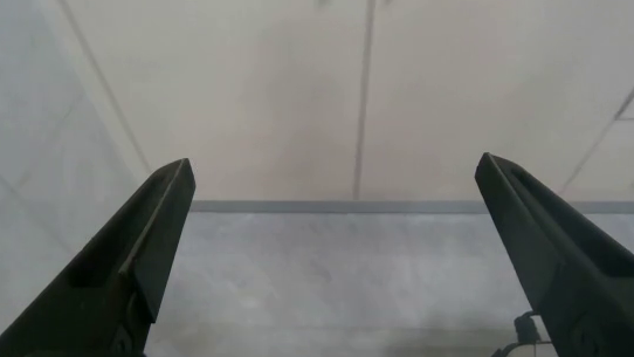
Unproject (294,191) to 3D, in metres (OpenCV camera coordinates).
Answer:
(-0.045, 0.024, 0.736)

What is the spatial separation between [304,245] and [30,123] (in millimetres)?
517

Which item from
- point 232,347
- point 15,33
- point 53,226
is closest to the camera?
point 15,33

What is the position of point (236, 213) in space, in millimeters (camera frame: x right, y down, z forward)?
(-179, 77, 850)

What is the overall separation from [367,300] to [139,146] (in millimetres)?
497

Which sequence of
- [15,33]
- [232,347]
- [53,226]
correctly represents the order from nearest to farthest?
[15,33], [53,226], [232,347]

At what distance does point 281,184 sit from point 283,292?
20.8 centimetres

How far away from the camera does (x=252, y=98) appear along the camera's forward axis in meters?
0.58

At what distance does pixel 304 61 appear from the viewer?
1.753 feet

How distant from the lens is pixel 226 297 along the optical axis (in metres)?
0.72

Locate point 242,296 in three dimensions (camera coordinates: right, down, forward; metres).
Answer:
(-0.142, 0.225, 0.723)

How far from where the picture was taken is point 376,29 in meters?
0.50

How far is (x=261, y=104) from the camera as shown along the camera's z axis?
0.59 meters

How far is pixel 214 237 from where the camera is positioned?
80.7 cm

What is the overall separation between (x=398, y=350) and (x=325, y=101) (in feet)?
1.46

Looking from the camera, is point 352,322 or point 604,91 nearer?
point 604,91

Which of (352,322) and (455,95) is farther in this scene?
(352,322)

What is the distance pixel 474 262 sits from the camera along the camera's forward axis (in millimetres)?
793

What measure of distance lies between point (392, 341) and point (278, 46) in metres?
0.53

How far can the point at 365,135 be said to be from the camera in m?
0.64

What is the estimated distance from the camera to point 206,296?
2.355 ft

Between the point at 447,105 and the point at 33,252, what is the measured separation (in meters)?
0.64

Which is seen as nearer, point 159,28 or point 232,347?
point 159,28
